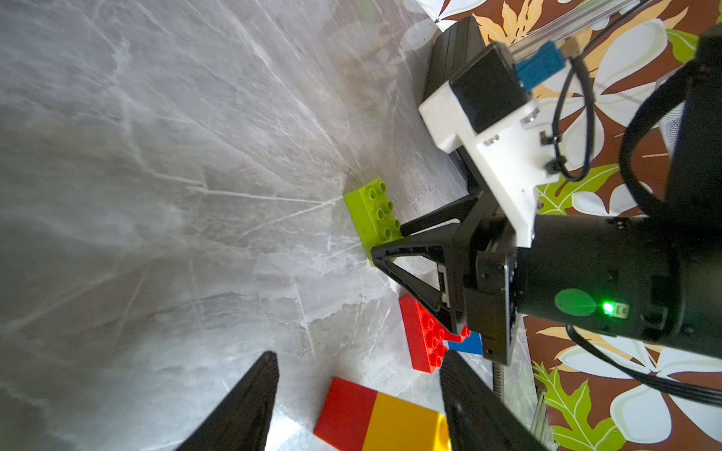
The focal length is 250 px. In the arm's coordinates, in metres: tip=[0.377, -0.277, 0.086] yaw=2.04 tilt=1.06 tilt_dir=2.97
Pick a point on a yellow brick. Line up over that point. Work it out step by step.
Yellow brick: at (404, 426)
Going straight down, the gripper lands at: (266, 347)
Offset right in the image ≈ 0.047 m
Offset up in the image ≈ -0.034 m
Image right, in the arm's axes = (cos(yaw), sin(yaw)) = (cos(2.04), sin(2.04)) = (-0.452, 0.892)
Image up, in the arm's axes = (-sin(yaw), cos(yaw)) = (-0.892, -0.452)
Move = offset right × image right + offset up × image up = 0.047 × (-0.452, 0.892) + (-0.034) × (-0.892, -0.452) = (0.009, 0.057) m
New position = tip + move = (0.377, -0.277) + (0.009, 0.057) = (0.386, -0.220) m
Distance to move = √(0.009² + 0.057²) = 0.058 m
Already lined up (within 0.02 m)? 0.058 ≥ 0.02, so no
